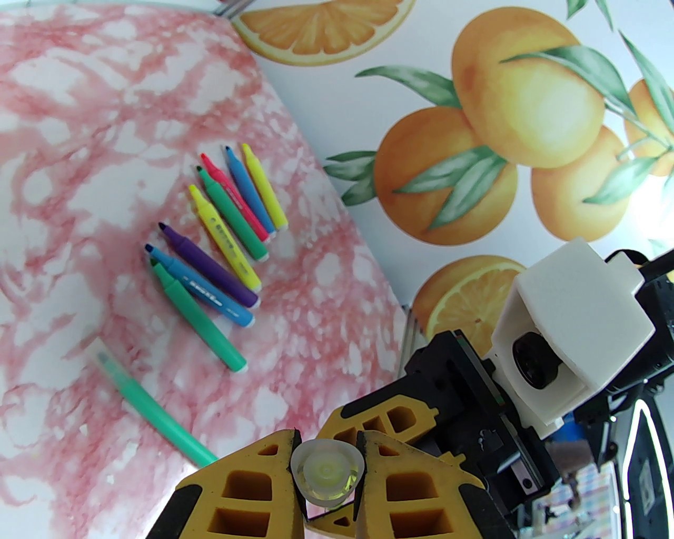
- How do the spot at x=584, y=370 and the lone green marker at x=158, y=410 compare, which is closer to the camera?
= spot at x=584, y=370
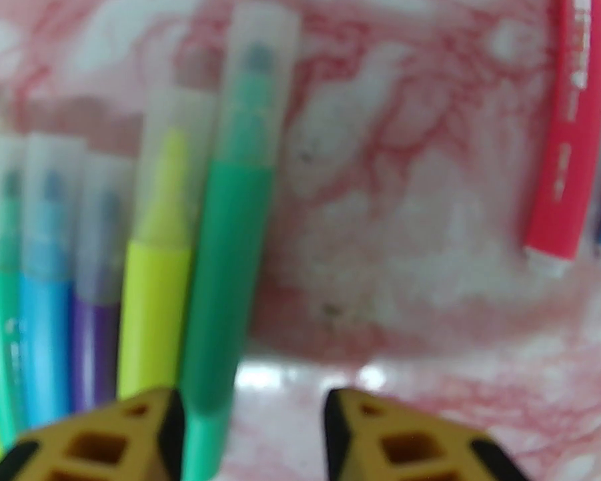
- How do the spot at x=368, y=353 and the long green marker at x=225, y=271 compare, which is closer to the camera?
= long green marker at x=225, y=271
